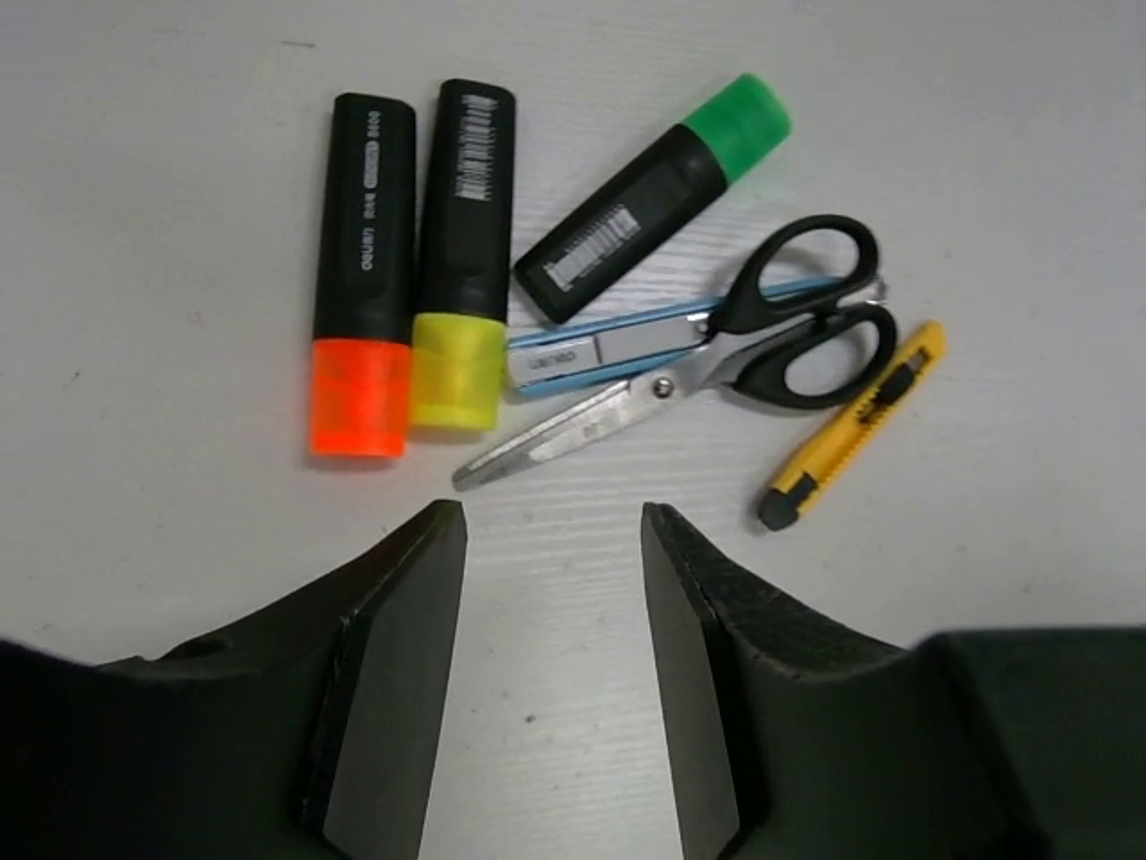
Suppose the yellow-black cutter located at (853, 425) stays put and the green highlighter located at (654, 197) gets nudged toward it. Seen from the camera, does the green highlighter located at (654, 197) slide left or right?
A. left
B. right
B. right
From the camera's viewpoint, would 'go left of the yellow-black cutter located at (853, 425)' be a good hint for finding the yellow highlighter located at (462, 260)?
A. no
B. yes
B. yes
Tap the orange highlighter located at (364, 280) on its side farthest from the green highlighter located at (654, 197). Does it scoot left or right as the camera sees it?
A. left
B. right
B. right
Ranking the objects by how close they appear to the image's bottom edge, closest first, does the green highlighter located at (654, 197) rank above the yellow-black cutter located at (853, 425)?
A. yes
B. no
B. no
